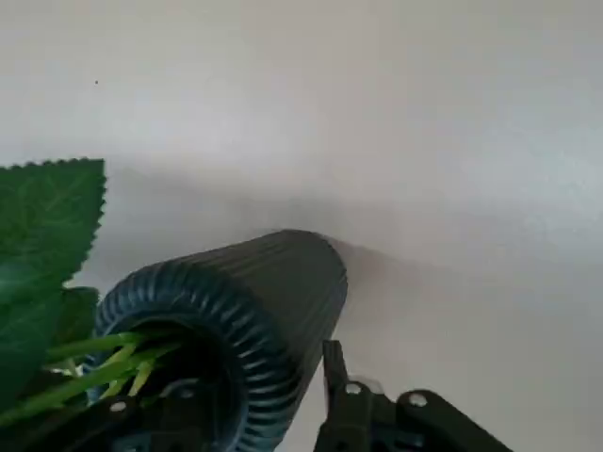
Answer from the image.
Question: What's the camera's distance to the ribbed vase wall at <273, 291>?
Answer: around 6.4 in

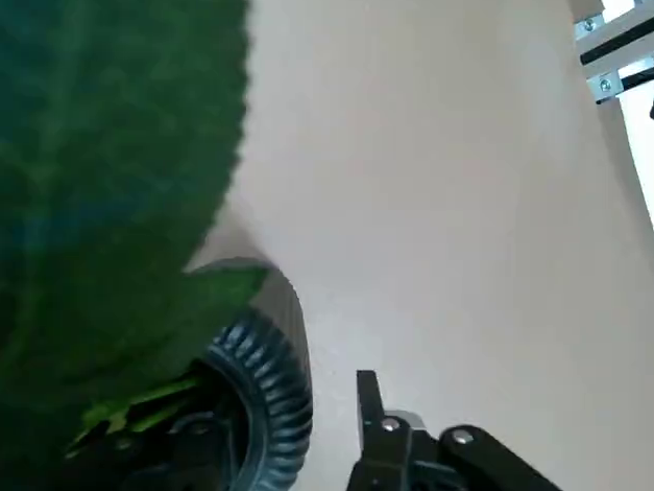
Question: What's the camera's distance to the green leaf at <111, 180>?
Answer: around 10.1 in

